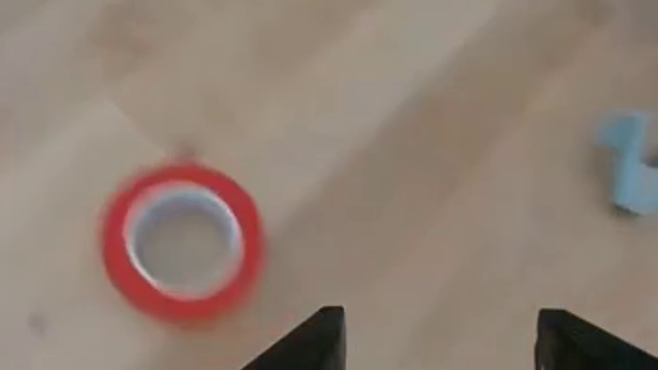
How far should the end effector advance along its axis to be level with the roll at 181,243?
5.5 inches forward.
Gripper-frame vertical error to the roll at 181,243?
1.6 inches down.
